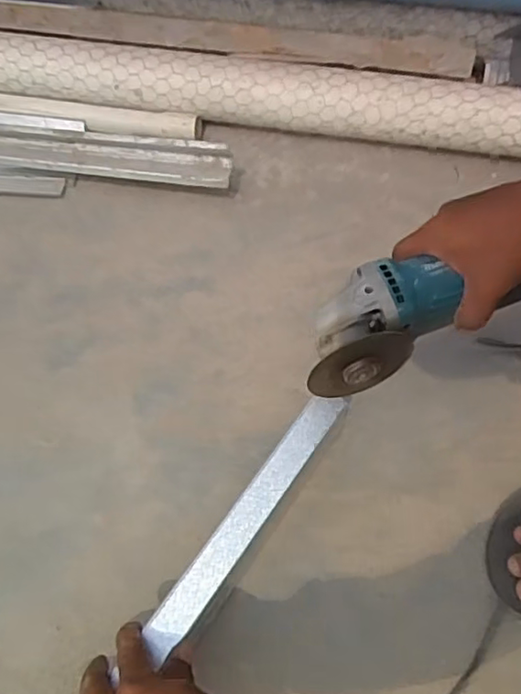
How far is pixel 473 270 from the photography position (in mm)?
444

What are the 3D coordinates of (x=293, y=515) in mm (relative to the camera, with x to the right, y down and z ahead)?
(32, 161, 563)

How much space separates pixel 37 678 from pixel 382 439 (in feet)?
1.24

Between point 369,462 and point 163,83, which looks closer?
point 369,462

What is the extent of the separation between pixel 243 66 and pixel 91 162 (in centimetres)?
21.9

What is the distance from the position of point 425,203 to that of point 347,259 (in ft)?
0.43

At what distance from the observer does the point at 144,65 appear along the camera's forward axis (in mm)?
749

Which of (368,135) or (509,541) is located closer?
(509,541)

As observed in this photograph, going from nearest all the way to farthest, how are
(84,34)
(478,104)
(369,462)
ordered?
(369,462), (478,104), (84,34)

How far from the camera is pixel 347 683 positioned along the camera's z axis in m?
0.50

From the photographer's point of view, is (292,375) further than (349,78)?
No

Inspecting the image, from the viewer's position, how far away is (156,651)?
1.442 feet

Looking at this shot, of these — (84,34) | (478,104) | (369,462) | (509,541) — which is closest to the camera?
(509,541)

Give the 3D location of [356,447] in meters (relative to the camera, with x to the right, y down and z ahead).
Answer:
(0.098, 0.102, 0.597)

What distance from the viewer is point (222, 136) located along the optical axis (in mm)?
794

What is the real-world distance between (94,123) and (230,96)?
18.4cm

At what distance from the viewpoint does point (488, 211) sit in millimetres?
445

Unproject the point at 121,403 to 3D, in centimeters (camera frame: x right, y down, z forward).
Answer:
(-14.5, 6.0, 62.6)

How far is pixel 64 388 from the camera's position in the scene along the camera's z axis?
63.6cm

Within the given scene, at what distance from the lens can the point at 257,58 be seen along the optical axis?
29.52 inches

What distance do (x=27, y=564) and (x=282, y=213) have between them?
475 millimetres

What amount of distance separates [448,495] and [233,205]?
418 millimetres

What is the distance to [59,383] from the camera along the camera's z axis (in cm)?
64.0
